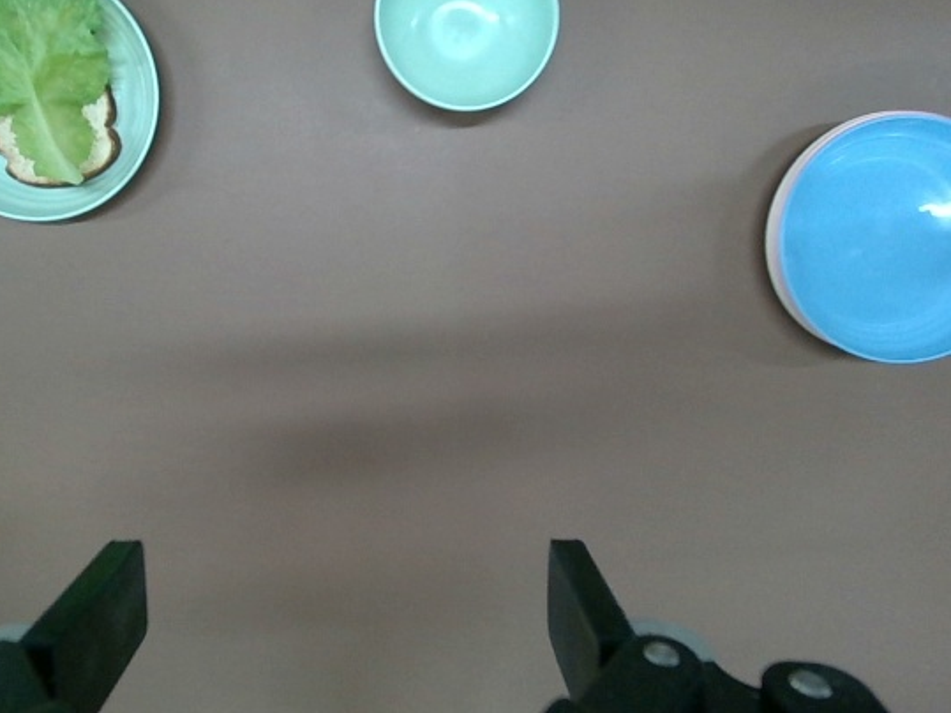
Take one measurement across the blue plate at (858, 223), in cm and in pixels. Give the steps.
Real span ≈ 19.2 cm
Edges: (858, 119), (858, 355)
Span in the image = 355 - 119 = 236 px
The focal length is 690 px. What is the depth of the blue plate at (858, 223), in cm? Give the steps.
Distance = focal length · real span / span in the image = 690 · 19.2 / 236 = 56.1 cm
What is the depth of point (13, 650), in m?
0.109
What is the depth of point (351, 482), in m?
0.597
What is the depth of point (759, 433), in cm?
59.6
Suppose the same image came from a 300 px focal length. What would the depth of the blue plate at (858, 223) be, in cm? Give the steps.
Distance = focal length · real span / span in the image = 300 · 19.2 / 236 = 24.4 cm
